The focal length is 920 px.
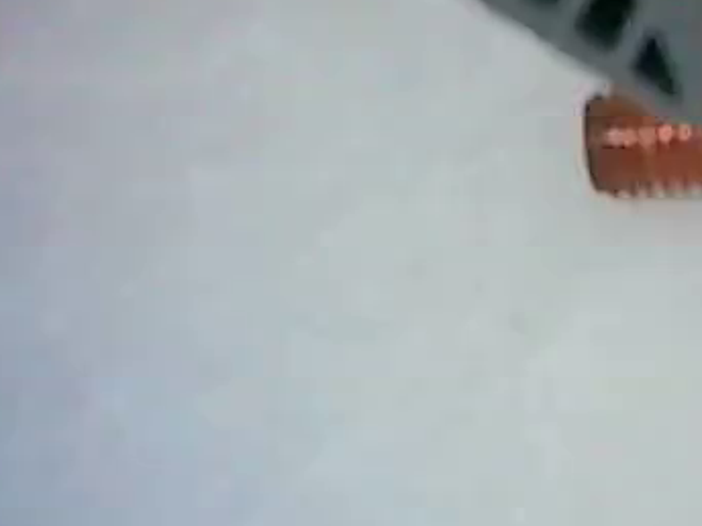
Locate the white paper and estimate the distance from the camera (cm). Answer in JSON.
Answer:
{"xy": [317, 476], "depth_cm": 19.0}

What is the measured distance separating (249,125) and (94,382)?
70 millimetres

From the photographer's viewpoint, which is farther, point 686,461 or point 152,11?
point 152,11

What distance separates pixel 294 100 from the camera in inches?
9.06

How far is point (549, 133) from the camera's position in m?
0.217

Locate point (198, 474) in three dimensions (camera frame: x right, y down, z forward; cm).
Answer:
(-3.1, 4.4, 19.4)

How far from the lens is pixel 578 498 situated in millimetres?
180

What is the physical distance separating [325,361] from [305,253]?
2.7 cm

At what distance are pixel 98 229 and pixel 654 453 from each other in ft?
0.444

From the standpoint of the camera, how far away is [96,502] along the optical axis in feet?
0.638

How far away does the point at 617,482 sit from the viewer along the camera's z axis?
0.180 m

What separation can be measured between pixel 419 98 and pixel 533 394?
7.9cm

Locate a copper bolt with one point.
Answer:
[664, 153]

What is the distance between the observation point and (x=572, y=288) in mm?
199

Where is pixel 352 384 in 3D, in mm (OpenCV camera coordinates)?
(0, 26, 198)

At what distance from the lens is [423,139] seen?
221mm

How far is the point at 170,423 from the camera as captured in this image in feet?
0.657
